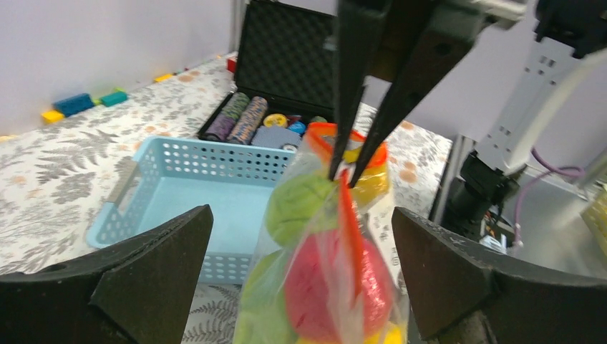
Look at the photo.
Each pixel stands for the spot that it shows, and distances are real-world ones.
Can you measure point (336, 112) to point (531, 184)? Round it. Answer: 72 cm
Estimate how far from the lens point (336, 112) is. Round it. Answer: 18 cm
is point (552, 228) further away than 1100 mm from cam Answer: no
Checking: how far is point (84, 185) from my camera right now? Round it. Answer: 49 cm
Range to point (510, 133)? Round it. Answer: 43 cm
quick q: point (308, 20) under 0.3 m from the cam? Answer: no
